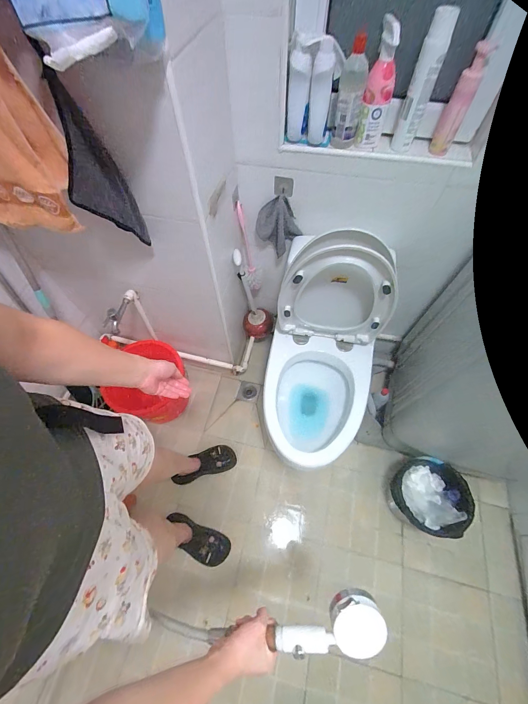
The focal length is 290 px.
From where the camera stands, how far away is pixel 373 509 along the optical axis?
1.177 meters

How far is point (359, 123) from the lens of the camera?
0.780 metres

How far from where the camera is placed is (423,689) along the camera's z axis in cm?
90.8

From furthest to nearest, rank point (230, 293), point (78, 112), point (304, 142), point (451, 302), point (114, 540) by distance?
point (230, 293) → point (451, 302) → point (304, 142) → point (78, 112) → point (114, 540)

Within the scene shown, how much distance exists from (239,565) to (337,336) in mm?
922

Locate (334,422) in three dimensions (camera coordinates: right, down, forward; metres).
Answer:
(0.287, 0.285, 1.193)

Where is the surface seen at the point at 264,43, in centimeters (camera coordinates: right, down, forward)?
(0.2, -80.4, 76.5)

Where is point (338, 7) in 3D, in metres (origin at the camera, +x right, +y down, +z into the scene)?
(0.205, -0.946, 0.806)

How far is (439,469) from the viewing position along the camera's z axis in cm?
106.9

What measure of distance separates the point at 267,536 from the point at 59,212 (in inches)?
48.02

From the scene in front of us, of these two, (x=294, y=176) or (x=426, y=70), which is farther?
(x=294, y=176)

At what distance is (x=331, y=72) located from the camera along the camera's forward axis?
0.727 metres

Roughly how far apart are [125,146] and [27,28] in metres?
0.224

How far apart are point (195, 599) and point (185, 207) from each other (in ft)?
4.073

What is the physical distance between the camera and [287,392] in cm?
125.4

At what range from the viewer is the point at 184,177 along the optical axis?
0.629 meters

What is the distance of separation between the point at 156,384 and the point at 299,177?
0.758m

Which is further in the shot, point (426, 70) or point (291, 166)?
point (291, 166)

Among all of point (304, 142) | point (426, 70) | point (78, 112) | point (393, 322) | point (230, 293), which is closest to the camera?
point (78, 112)

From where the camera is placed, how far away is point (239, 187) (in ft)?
3.223

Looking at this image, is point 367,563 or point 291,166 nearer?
point 291,166

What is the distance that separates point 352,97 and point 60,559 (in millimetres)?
1078

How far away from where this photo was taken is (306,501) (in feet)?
3.956
